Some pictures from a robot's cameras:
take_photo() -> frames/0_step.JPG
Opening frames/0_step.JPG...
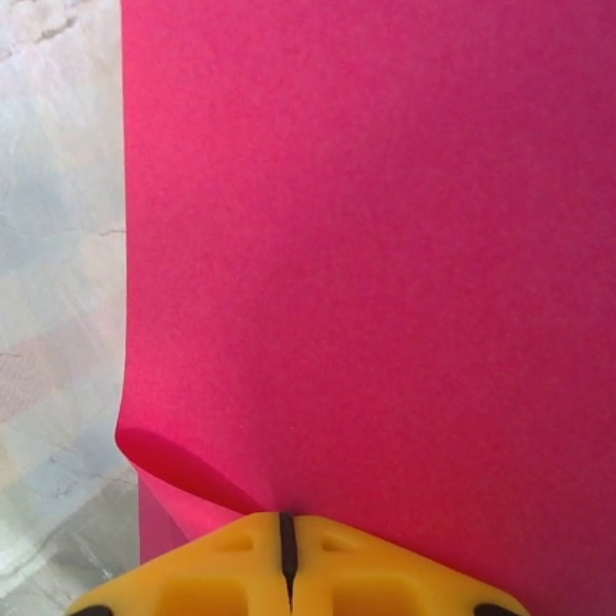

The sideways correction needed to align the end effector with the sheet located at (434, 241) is 13 mm right.
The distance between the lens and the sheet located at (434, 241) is 53 mm.
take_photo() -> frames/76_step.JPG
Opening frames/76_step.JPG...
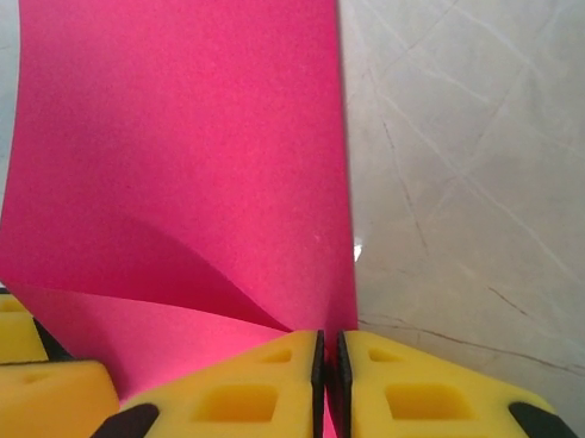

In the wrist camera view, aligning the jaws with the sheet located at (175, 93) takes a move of 33 mm left and 44 mm up.
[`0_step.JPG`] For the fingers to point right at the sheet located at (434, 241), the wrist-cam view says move up.
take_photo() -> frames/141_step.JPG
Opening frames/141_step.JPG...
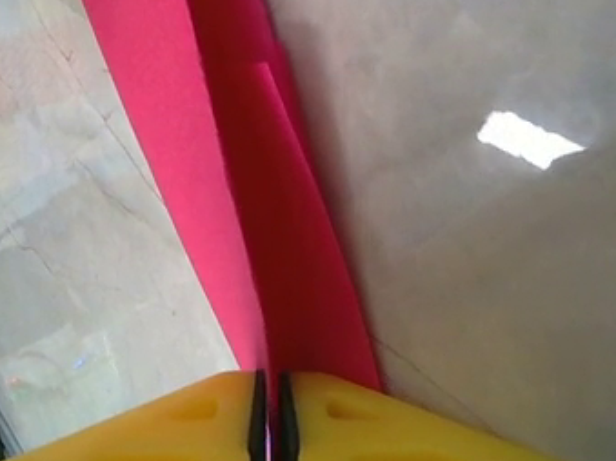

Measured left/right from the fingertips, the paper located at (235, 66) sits 5 mm left.
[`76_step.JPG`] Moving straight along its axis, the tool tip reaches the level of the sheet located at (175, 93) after 30 mm.
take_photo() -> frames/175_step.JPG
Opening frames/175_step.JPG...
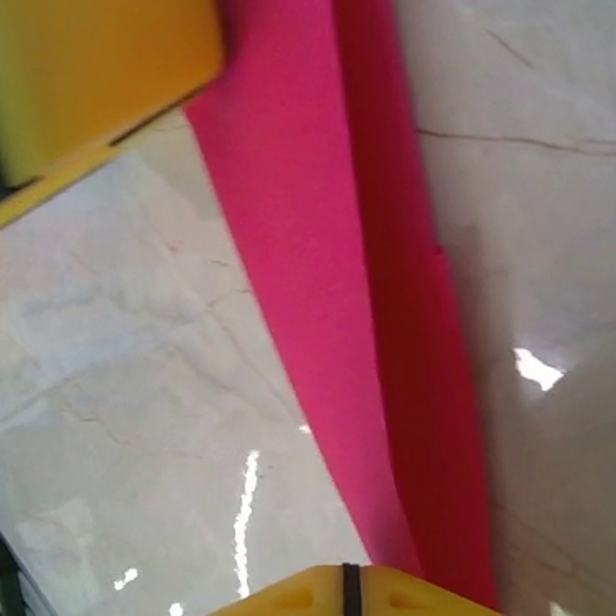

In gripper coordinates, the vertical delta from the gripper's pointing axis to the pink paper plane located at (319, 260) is 44 mm up.
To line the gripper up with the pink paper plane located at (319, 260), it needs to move 5 mm left.
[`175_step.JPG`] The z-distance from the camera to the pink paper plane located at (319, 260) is 95 mm.
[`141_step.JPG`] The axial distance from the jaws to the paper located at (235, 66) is 7 mm.
